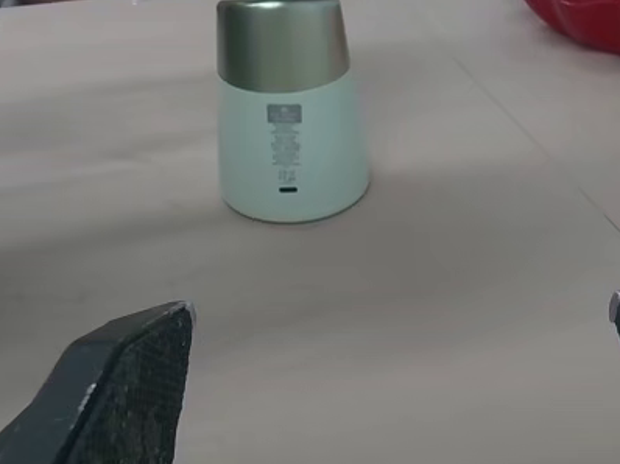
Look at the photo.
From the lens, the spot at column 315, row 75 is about 28 cm away.
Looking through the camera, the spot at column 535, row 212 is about 31 cm away.
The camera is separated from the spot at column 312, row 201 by 30 cm.
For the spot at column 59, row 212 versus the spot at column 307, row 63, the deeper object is the spot at column 59, row 212.
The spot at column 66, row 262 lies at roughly 29 cm from the camera.
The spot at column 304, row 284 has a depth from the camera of 27 cm.
